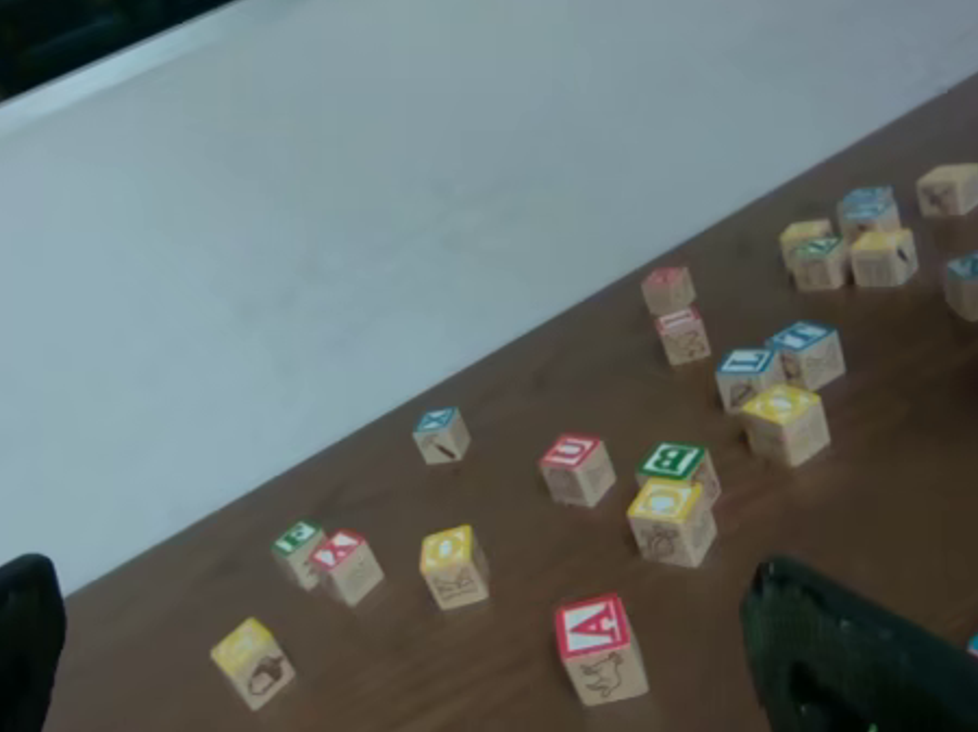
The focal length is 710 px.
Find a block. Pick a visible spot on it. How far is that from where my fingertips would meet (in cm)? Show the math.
Where the fingertips would meet: at (389, 596), depth ≈ 9.5 cm
Block: at (600, 657), depth ≈ 29.2 cm
Ahead = object depth - fingertip depth = 29.2 - 9.5 = 19.7 cm
Right of the fingertips ≈ 8.6 cm
Down from the fingertips ≈ 9.5 cm
Total distance = sqrt(ahead^2 + right^2 + down^2) = sqrt(19.7^2 + 8.6^2 + 9.5^2) = 23.5 cm
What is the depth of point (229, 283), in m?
0.592
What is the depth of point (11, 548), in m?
0.580
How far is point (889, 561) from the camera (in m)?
0.305
